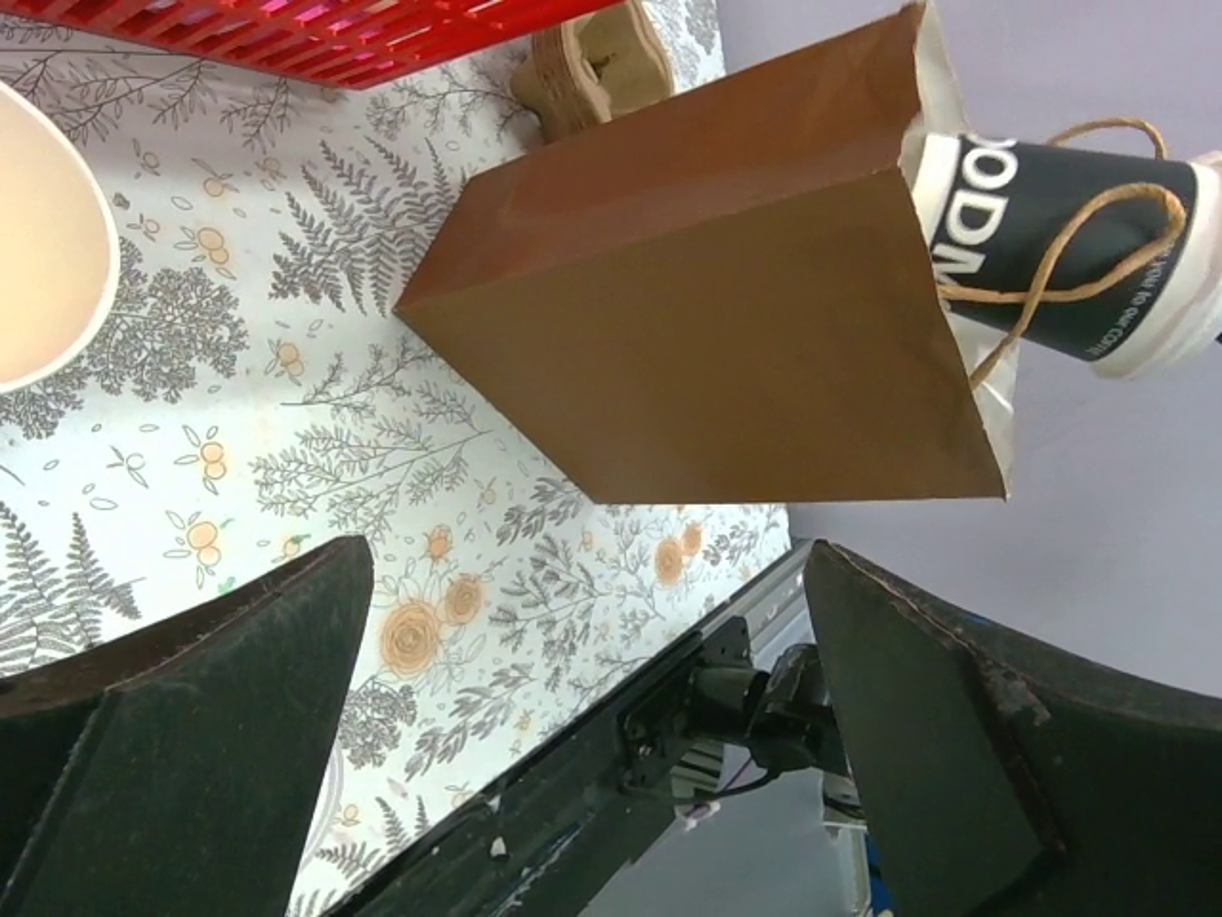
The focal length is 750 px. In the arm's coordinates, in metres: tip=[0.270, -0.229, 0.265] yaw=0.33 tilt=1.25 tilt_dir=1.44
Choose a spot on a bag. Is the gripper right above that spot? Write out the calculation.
Bag: at (690, 291)
Where the gripper would land: (100, 559)
Offset right in the picture ≈ 0.152 m
Offset up in the picture ≈ 0.117 m
Picture right, in the arm's axes = (cos(yaw), sin(yaw)) = (cos(0.33), sin(0.33)) = (0.946, 0.324)
Picture up, in the arm's axes = (-sin(yaw), cos(yaw)) = (-0.324, 0.946)
Move = offset right × picture right + offset up × picture up = 0.152 × (0.946, 0.324) + 0.117 × (-0.324, 0.946) = (0.106, 0.160) m
New position = tip + move = (0.270, -0.229) + (0.106, 0.160) = (0.376, -0.069) m
Length of the move = √(0.106² + 0.160²) = 0.192 m
Lined up (within 0.02 m)? 0.192 ≥ 0.02, so no
